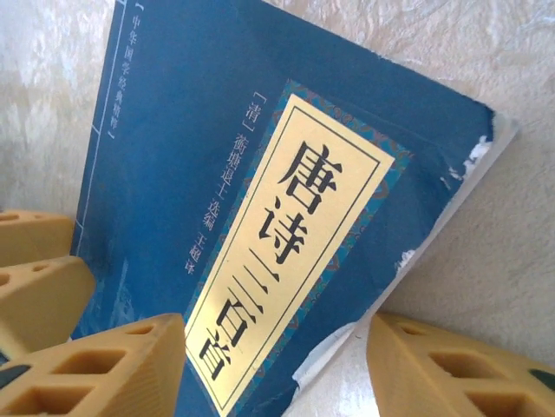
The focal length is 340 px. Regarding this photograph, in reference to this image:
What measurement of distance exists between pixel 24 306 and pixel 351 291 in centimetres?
10.6

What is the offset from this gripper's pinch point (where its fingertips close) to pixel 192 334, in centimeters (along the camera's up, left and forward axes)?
(-0.9, 2.8, 2.0)

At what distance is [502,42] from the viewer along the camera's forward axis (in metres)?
0.067

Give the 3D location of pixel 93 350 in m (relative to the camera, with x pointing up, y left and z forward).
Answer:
(-0.030, 0.039, 0.072)

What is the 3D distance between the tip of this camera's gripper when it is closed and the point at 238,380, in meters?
0.021

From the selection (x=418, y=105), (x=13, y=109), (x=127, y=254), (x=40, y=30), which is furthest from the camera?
(x=13, y=109)

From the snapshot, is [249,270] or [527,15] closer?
[527,15]

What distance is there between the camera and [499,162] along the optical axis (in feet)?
0.229

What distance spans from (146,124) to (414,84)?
3.58 inches

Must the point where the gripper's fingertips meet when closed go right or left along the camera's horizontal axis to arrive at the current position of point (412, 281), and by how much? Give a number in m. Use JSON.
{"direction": "right", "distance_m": 0.033}

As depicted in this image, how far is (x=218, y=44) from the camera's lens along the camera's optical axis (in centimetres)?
9.5

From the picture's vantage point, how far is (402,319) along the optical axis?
85 millimetres

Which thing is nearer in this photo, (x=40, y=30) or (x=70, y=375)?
(x=70, y=375)

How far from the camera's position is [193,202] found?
0.354 ft

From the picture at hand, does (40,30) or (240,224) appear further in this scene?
(40,30)

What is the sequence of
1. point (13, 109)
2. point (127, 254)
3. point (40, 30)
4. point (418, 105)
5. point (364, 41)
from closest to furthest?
point (418, 105) → point (364, 41) → point (127, 254) → point (40, 30) → point (13, 109)

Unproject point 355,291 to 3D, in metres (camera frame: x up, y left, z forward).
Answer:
(-0.018, -0.017, 0.072)

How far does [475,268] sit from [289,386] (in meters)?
0.053

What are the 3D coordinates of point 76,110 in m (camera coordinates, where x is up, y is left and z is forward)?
(0.046, 0.097, 0.165)

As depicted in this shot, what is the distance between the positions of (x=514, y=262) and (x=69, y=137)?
19.2cm

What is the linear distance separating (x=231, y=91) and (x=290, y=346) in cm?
6.8

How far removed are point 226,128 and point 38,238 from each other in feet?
0.450

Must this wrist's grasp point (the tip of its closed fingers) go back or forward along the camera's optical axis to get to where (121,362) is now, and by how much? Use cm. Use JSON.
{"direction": "back", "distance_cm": 2.8}

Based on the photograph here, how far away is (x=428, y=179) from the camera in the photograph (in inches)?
2.41

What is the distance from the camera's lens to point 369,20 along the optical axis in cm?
8.0

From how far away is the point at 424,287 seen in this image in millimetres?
83

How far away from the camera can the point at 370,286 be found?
0.070m
